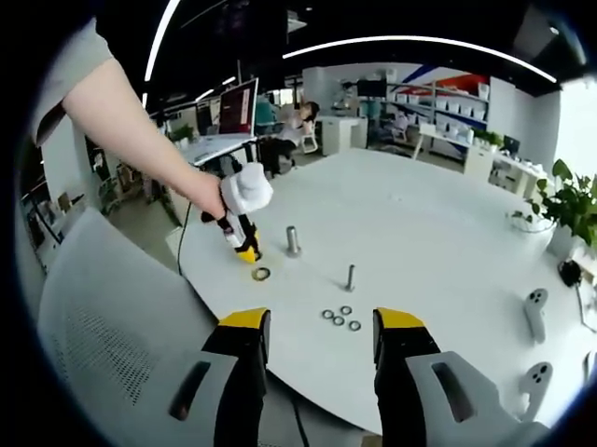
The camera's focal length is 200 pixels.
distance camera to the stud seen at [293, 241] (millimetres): 386
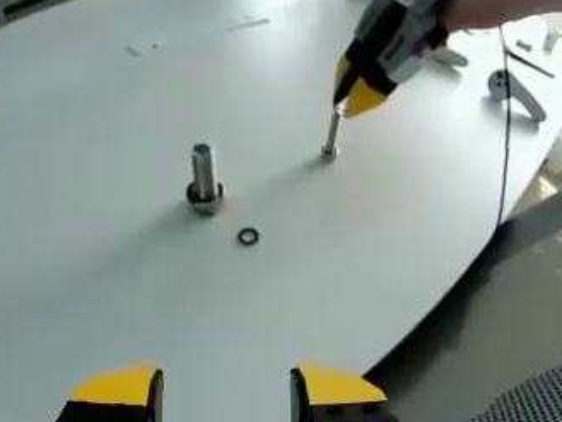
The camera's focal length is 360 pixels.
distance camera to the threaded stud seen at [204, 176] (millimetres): 306
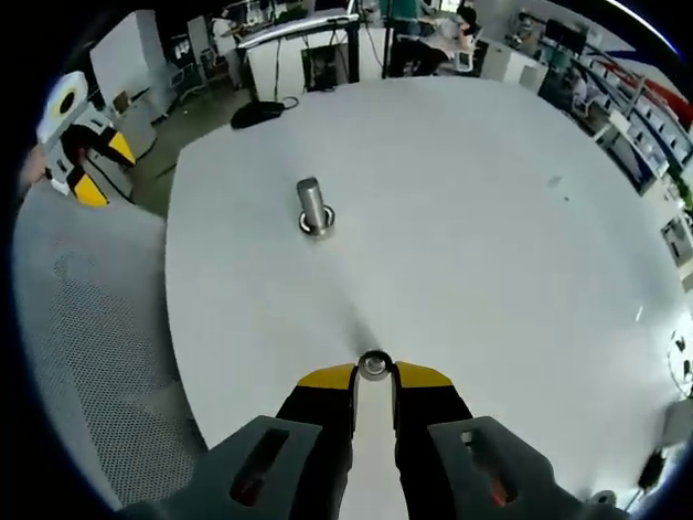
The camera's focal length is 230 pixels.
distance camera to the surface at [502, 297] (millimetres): 195
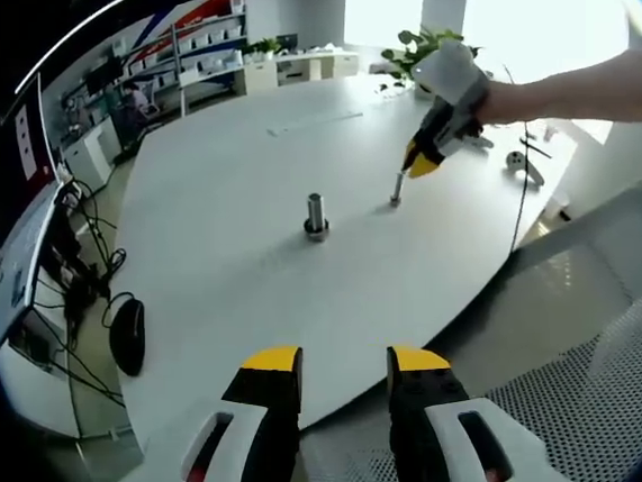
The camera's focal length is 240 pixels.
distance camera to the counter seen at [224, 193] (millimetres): 428
